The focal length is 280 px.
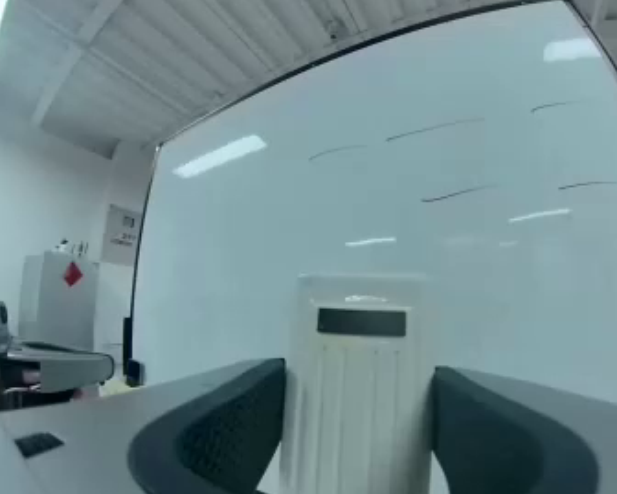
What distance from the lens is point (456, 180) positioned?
1.136ft

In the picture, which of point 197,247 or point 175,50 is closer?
point 197,247

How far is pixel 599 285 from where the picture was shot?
0.219 m

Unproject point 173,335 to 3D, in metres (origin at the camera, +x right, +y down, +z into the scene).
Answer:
(-0.315, 0.202, 0.623)

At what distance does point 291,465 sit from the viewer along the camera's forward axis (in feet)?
0.285

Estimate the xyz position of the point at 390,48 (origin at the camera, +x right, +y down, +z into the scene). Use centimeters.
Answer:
(14.9, -39.9, 46.1)

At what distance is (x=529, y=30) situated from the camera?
12.10 inches

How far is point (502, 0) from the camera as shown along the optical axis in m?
1.012

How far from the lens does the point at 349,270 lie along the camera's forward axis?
0.411 meters

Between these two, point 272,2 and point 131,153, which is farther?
point 131,153

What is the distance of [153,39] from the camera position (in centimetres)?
148.0

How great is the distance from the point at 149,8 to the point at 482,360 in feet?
7.110

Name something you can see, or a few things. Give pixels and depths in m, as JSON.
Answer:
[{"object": "white eraser", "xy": [358, 425], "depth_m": 0.085}]

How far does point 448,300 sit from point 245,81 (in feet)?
6.954

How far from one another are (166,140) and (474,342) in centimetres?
101.0

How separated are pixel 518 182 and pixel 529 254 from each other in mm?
100

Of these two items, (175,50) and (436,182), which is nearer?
(436,182)

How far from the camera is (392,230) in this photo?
0.387 m
